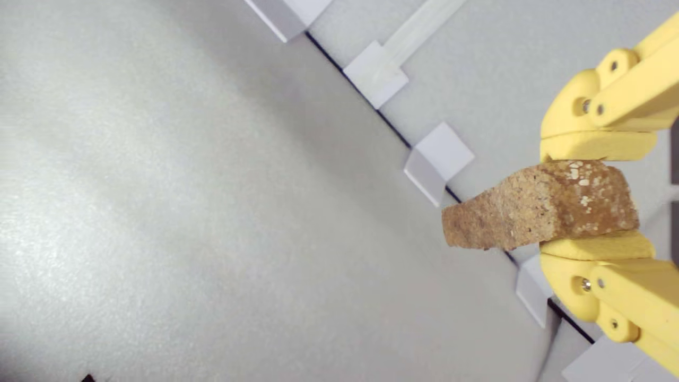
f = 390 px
Input: I want the one farther from the camera, the spot at pixel (377, 58) or the spot at pixel (183, 67).
Output: the spot at pixel (377, 58)
Input: At what distance from the camera does the spot at pixel (168, 345) appear? (Unit: centimetres)
Output: about 35.2cm
Input: Hey, which is nearer the camera, the spot at pixel (453, 156) or the spot at pixel (200, 263)?
Output: the spot at pixel (200, 263)
Input: For this image, determine the depth of the spot at pixel (347, 97). (Unit: centimetres)
Output: about 52.4cm
Input: Estimate the distance between the camera and the spot at pixel (63, 100). (Unit: centimetres)
Output: about 36.7cm
Input: Please give distance of the spot at pixel (63, 100) from the spot at pixel (200, 263). (Unit: centimetres)
Output: about 19.6cm
Input: how far the spot at pixel (168, 345) from the spot at pixel (377, 58)
(Unit: centimetres)
Output: about 42.0cm
Input: From the spot at pixel (183, 67), how far is the spot at pixel (453, 156)? (Unit: centimetres)
Output: about 36.3cm
